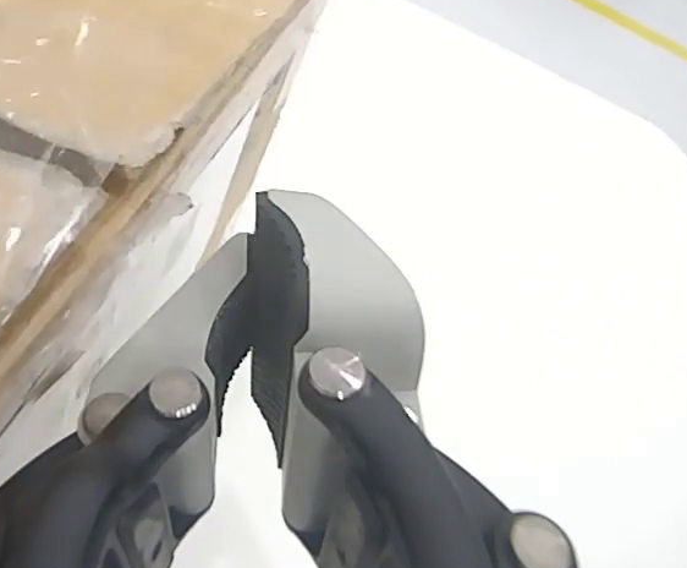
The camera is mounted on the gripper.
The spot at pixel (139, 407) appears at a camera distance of eight centimetres.
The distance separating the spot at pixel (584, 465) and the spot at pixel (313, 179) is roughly twenty centimetres.
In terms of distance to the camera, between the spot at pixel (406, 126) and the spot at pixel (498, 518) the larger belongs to the spot at pixel (406, 126).
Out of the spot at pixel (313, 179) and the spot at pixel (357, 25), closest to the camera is the spot at pixel (313, 179).
